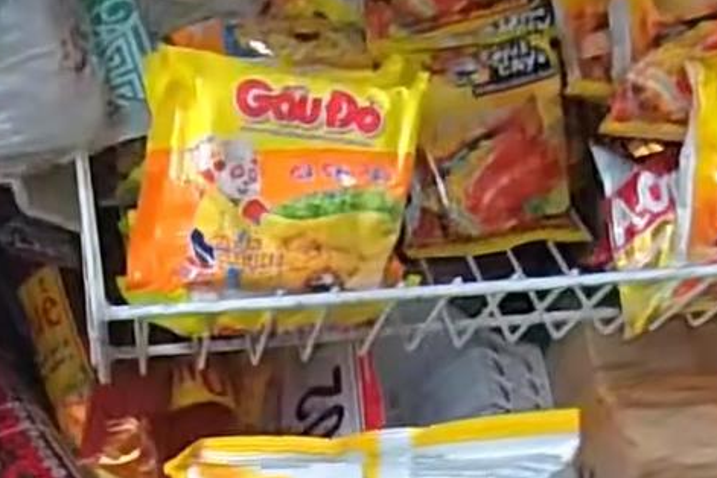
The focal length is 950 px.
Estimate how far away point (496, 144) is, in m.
0.593
